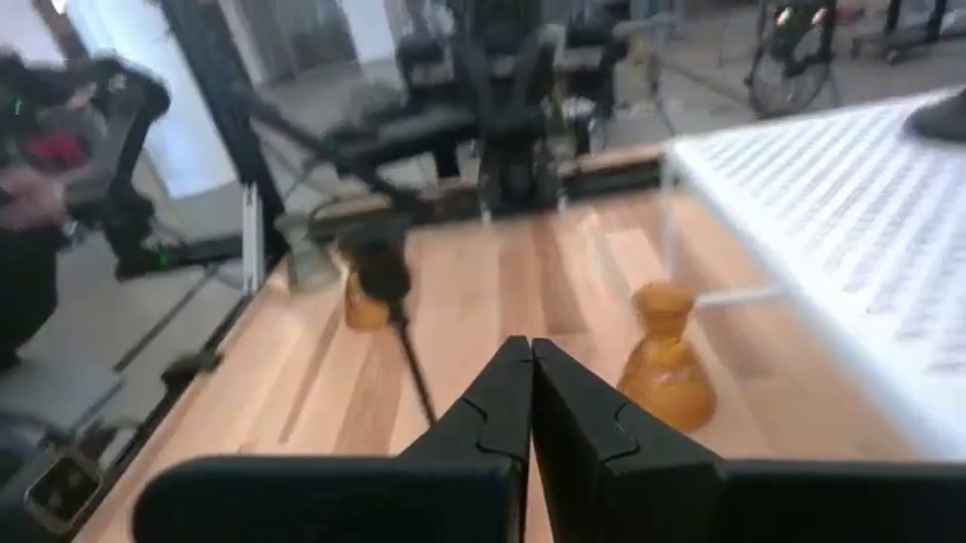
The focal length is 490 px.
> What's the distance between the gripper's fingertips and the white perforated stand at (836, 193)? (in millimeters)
The gap is 241 millimeters.
